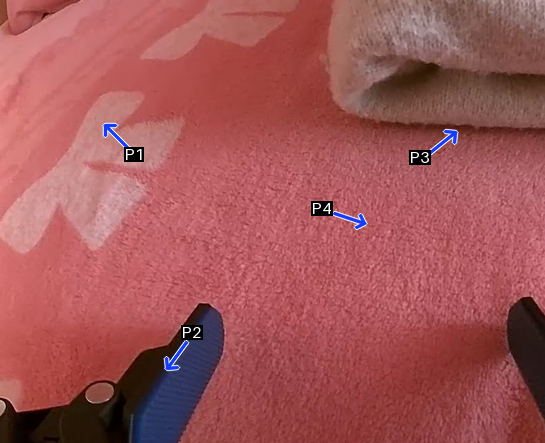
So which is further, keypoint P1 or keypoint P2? Keypoint P1.
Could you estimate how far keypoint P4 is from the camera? Around 145 millimetres.
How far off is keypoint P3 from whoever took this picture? Around 160 millimetres.
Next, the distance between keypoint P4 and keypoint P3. Around 60 millimetres.
